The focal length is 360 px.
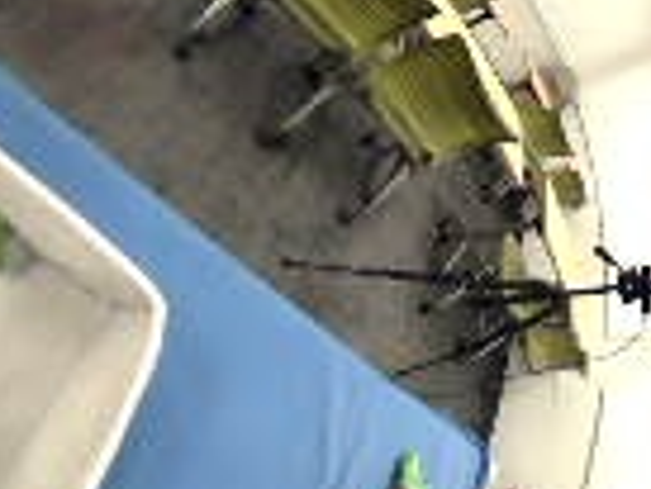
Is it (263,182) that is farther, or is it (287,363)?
(263,182)

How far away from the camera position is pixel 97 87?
101.4 cm

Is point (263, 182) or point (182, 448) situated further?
point (263, 182)

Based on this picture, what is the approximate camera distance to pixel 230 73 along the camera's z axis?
143.7 cm

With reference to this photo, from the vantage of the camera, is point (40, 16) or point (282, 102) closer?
point (40, 16)

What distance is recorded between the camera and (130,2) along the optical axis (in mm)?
1182

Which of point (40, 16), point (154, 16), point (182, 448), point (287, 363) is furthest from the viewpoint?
point (154, 16)

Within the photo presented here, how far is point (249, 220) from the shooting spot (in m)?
1.33

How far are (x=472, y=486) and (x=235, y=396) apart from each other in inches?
26.16

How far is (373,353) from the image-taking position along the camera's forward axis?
1.64 metres

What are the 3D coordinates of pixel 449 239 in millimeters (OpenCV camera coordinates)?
(774, -35, 2279)

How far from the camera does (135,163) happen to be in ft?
3.48

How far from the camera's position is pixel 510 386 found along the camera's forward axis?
9.092 ft

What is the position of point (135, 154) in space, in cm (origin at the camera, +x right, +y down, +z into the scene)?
(-61.6, -31.8, 106.8)

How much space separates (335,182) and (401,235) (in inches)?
19.56

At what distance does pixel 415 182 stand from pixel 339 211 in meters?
0.72

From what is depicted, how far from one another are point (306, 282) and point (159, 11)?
1.32m

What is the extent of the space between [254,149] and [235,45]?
55.1 cm

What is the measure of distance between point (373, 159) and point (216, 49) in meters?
0.95

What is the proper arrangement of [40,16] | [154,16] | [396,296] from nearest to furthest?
[40,16]
[154,16]
[396,296]

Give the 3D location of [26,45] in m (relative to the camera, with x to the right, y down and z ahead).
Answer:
(-0.957, -0.737, 0.849)

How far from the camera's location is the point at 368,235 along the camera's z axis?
176.8 centimetres

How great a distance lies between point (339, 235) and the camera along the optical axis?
1.63 m
